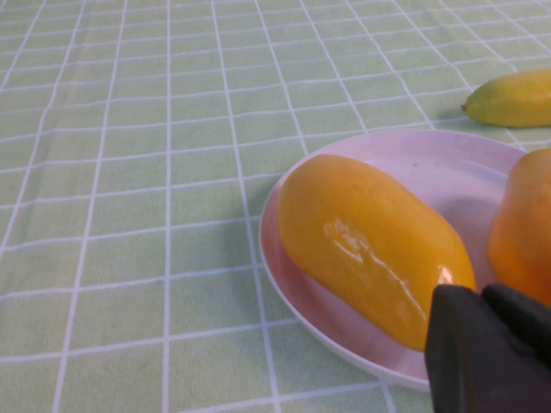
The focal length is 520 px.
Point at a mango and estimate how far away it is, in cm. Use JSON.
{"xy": [355, 228], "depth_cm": 23.3}
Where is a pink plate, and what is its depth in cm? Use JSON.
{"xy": [456, 171], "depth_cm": 33.7}
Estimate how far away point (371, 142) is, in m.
0.342
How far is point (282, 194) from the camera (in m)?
0.271
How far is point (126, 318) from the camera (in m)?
0.268
